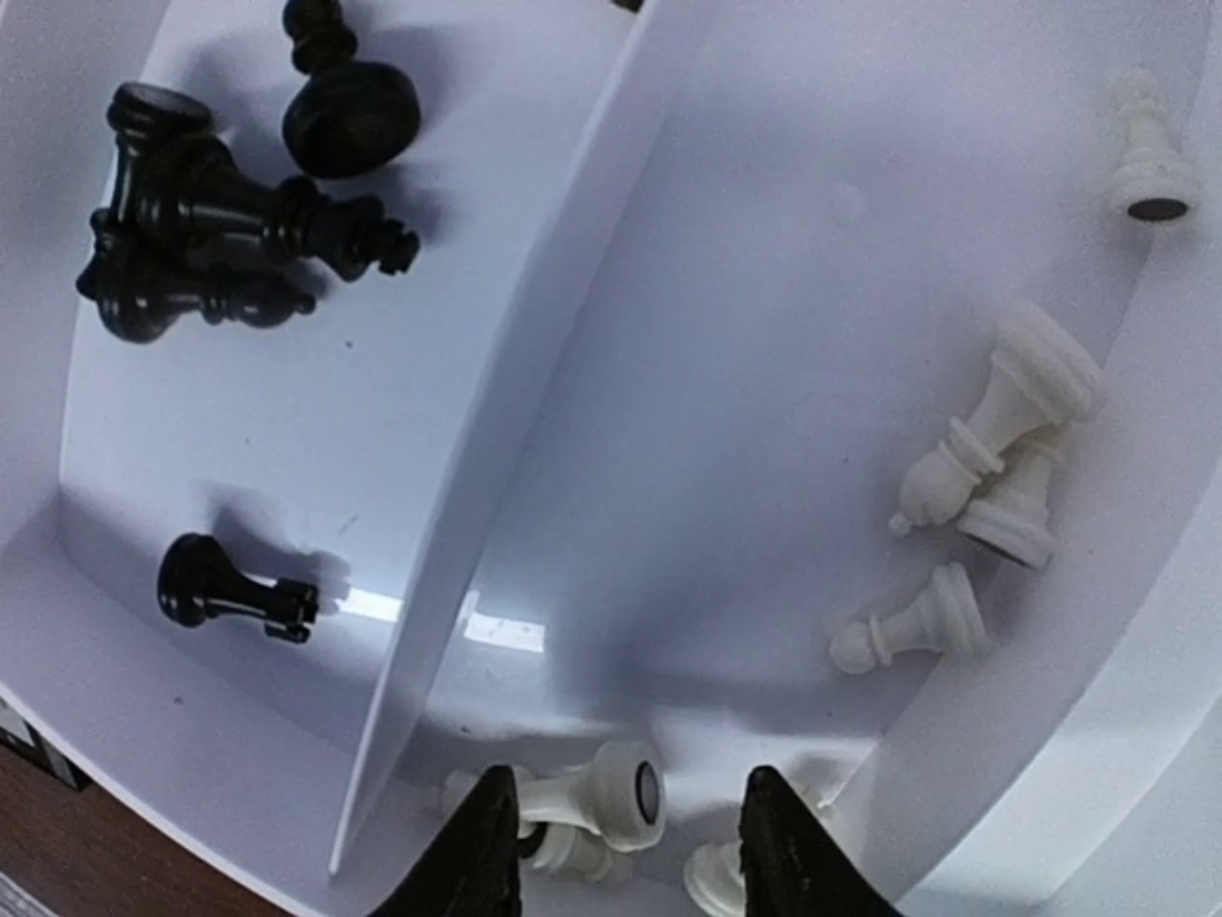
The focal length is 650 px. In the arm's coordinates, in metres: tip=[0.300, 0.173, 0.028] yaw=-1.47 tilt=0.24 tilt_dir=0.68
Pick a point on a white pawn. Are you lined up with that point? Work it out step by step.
White pawn: at (944, 621)
Where the gripper would land: (634, 783)
Offset right in the picture: about 0.047 m
Offset up in the picture: about 0.029 m
Picture right, in the arm's axes = (cos(yaw), sin(yaw)) = (cos(-1.47), sin(-1.47)) = (0.101, -0.995)
Picture up, in the arm's axes = (-sin(yaw), cos(yaw)) = (0.995, 0.101)
Move = offset right * picture right + offset up * picture up = 0.047 * (0.101, -0.995) + 0.029 * (0.995, 0.101) = (0.034, -0.044) m
Goal = tip + move = (0.300, 0.173) + (0.034, -0.044) = (0.334, 0.129) m
Distance to move = sqrt(0.034^2 + (-0.044)^2) = 0.056 m
Lined up (within 0.02 m)? 0.056 >= 0.02, so no
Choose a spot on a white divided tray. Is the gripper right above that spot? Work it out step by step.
White divided tray: at (787, 205)
Where the gripper would land: (634, 783)
Offset right in the picture: about 0.022 m
Offset up in the picture: about 0.088 m
Picture right, in the arm's axes = (cos(yaw), sin(yaw)) = (cos(-1.47), sin(-1.47)) = (0.101, -0.995)
Picture up, in the arm's axes = (-sin(yaw), cos(yaw)) = (0.995, 0.101)
Move = offset right * picture right + offset up * picture up = 0.022 * (0.101, -0.995) + 0.088 * (0.995, 0.101) = (0.090, -0.013) m
Goal = tip + move = (0.300, 0.173) + (0.090, -0.013) = (0.390, 0.160) m
Distance to move = sqrt(0.090^2 + (-0.013)^2) = 0.091 m
Lined up (within 0.02 m)? 0.091 >= 0.02, so no
